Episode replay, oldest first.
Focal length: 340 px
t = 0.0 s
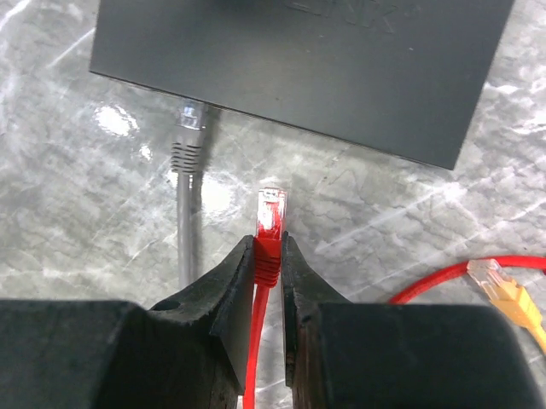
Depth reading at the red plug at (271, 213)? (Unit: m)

approx. 0.143 m

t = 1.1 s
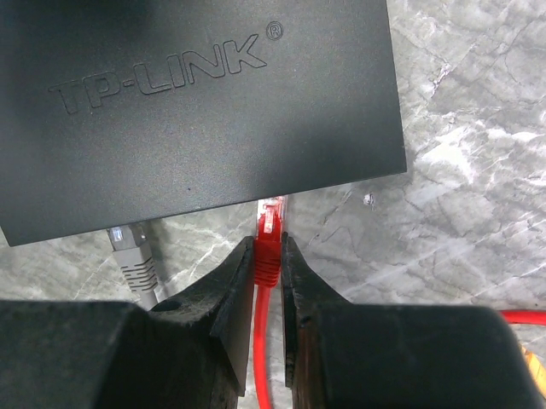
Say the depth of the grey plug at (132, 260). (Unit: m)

approx. 0.142 m

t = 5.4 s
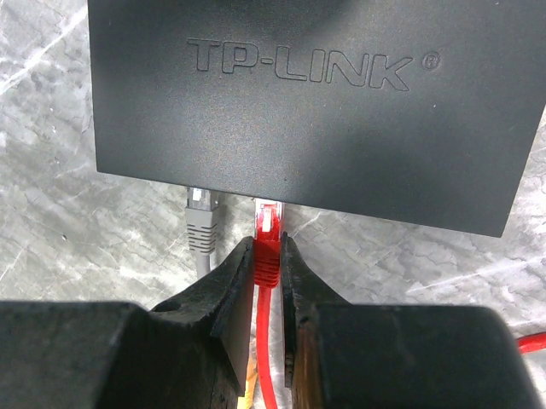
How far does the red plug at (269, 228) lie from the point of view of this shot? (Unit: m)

approx. 0.141 m

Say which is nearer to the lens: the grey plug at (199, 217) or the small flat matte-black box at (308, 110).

the small flat matte-black box

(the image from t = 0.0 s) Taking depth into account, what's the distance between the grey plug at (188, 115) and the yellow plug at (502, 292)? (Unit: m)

approx. 0.166 m

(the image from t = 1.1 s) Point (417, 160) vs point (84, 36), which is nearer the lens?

point (84, 36)

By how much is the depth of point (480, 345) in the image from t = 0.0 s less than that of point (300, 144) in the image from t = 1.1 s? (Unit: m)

0.089 m

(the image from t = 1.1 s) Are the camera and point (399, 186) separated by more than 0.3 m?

no

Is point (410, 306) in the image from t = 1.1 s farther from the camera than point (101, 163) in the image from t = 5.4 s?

no

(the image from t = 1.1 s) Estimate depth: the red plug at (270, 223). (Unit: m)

approx. 0.142 m

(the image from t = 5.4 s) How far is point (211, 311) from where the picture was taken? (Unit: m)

approx. 0.069 m

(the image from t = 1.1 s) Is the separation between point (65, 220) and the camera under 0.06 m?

no

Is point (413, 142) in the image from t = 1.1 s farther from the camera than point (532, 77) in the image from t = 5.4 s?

yes

